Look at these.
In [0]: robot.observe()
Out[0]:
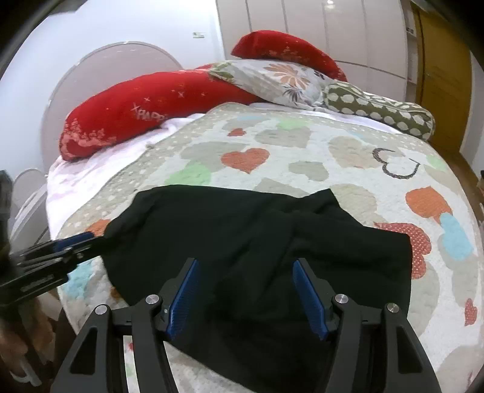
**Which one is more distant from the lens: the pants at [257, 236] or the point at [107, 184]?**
the point at [107, 184]

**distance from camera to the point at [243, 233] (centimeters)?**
About 19.4 cm from the camera.

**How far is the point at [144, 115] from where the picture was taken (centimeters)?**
About 55.4 cm from the camera.

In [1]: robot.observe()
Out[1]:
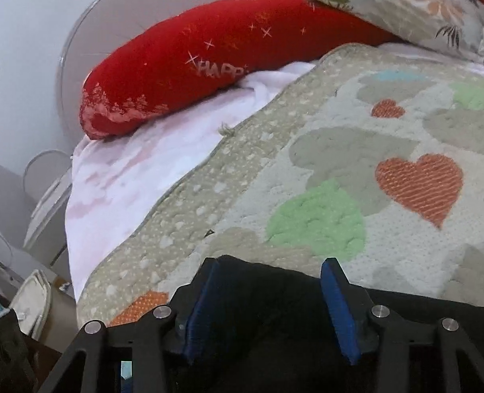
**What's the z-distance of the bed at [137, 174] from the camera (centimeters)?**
The depth is 47.2 cm.

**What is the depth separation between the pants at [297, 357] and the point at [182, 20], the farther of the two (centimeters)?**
by 37.8 cm

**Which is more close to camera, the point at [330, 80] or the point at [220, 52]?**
The point at [330, 80] is the nearer one.

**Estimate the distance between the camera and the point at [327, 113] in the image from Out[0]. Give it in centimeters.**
About 50.8 cm from the camera.

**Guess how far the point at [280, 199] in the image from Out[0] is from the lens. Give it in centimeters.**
The camera is 21.6 cm from the point at [280, 199] in the image from Out[0].

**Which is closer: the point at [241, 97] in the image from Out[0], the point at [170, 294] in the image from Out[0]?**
Looks like the point at [170, 294] in the image from Out[0].

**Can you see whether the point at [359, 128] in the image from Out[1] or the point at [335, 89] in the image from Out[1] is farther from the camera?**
The point at [335, 89] in the image from Out[1] is further.

